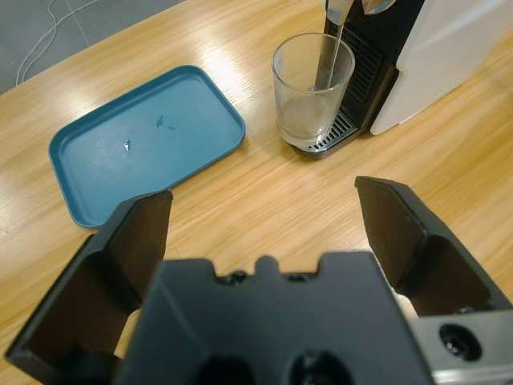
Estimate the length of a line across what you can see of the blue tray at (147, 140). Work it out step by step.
Physical size ≈ 23.9 cm
Opposite edges: (61, 187), (225, 98)
Size in pixels = √((225 − 61)² + (187 − 98)²) = 187 px
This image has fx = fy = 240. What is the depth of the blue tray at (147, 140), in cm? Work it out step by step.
Depth = focal length × physical size ÷ size in pixels = 240 × 23.9 ÷ 187 = 30.7 cm
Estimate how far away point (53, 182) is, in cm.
30.9
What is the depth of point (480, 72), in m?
0.329
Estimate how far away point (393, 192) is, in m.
0.090
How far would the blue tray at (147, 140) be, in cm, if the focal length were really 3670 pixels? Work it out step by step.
Depth = focal length × physical size ÷ size in pixels = 3670 × 23.9 ÷ 187 = 469.1 cm
